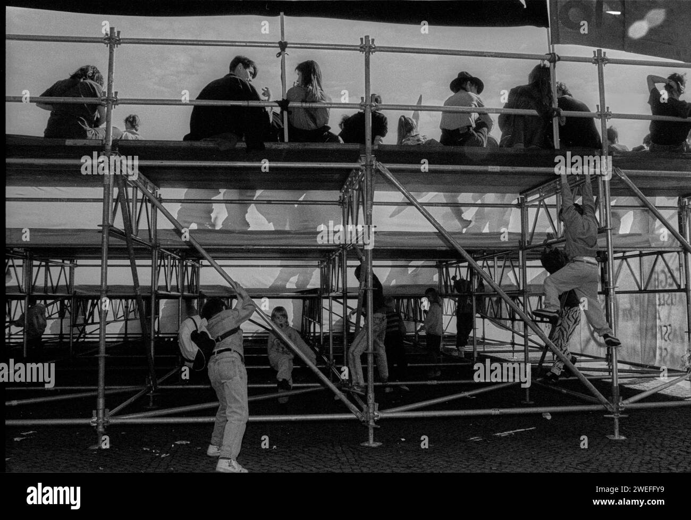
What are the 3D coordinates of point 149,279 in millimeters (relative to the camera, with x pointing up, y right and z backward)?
(-447, -4530, -12969)

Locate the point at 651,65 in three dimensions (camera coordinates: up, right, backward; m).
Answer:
(2.07, 3.26, -5.99)

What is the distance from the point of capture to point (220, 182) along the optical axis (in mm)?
6762

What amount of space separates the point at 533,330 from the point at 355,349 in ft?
8.52

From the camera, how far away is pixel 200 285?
482 inches

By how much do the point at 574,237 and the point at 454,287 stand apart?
6191 millimetres

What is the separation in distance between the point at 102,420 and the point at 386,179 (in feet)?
11.8

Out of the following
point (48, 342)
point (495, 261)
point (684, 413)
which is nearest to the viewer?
point (684, 413)

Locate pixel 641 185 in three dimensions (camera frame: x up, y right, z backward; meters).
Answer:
(0.94, 3.71, -7.05)

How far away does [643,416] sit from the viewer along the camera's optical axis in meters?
6.58

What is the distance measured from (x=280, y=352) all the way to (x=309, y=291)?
331 cm

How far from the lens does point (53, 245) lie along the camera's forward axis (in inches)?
310

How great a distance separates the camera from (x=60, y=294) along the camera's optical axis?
11.4 metres

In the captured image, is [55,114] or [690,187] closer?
[55,114]

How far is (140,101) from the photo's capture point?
223 inches

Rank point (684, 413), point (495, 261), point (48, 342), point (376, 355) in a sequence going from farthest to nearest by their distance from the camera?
point (48, 342) → point (495, 261) → point (376, 355) → point (684, 413)

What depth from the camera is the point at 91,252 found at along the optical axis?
1005cm

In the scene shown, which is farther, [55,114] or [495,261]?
[495,261]

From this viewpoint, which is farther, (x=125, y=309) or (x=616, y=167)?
(x=125, y=309)

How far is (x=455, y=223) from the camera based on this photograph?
10766 mm

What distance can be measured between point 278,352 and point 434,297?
3603 millimetres

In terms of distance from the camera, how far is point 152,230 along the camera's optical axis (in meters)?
7.16
